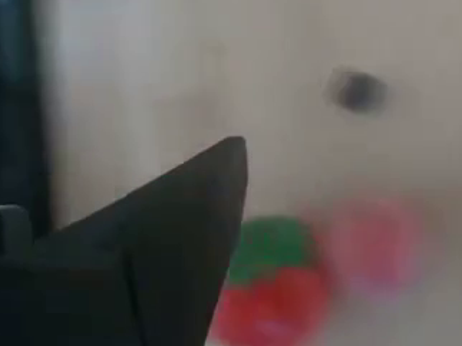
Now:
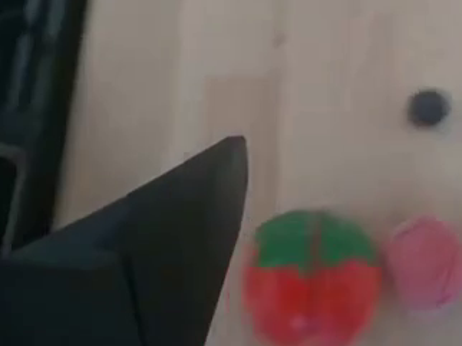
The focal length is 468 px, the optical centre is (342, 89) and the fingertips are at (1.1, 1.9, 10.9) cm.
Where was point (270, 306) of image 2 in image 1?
[225, 320]
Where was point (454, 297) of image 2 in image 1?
[402, 281]
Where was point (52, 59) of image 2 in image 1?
[20, 107]
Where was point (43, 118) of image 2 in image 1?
[26, 164]
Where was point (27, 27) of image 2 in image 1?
out of view
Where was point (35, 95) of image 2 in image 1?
[13, 143]
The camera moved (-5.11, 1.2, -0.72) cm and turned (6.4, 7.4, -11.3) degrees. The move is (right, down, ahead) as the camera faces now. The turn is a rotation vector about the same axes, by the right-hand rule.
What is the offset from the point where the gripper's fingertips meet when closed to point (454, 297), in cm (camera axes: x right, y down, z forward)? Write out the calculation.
Match in image 1: (402, 281)
Lens distortion: small
Without the rotation = (402, 281) rotated by (-6.4, -7.4, 11.3) degrees = (297, 347)
Shift in x = 297 − 454 = -157 px
Pixels from centre = 297 − 342 = -45 px
Depth = (focal length × move right − pixels from centre × move ahead) / shift = (468 × (-5.11) − (-45) × (-0.72)) / (-157) = (-2391.48 − 32.4) / (-157) = -2423.88 / (-157) = 15.4 cm
Right of the camera = (x − centre x) × depth / focal length = (454 − 342) × 15.4 / 468 = 3.7 cm
Down from the camera = (y − centre y) × depth / focal length = (297 − 89) × 15.4 / 468 = 6.8 cm
From the fingertips = (right, down, depth) − fingertips = (3.7, 6.8, 15.4) − (1.1, 1.9, 10.9) = (2.6, 4.9, 4.5) cm
Would the fingertips close on that exact spot? no
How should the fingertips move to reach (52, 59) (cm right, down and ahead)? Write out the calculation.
Match in image 1: (20, 107)
Lens distortion: small
Without the rotation = (20, 107) rotated by (-6.4, -7.4, 11.3) degrees = (-82, 87)
Shift in x = -82 − 52 = -134 px
Pixels from centre = -82 − 342 = -424 px
Depth = (focal length × move right − pixels from centre × move ahead) / shift = (468 × (-5.11) − (-424) × (-0.72)) / (-134) = (-2391.48 − 305.28) / (-134) = -2696.76 / (-134) = 20.1 cm
Right of the camera = (x − centre x) × depth / focal length = (52 − 342) × 20.1 / 468 = -12.5 cm
Down from the camera = (y − centre y) × depth / focal length = (59 − 89) × 20.1 / 468 = -1.3 cm
From the fingertips = (right, down, depth) − fingertips = (-12.5, -1.3, 20.1) − (1.1, 1.9, 10.9) = (-13.6, -3.2, 9.2) cm
Would the fingertips close on that exact spot? no
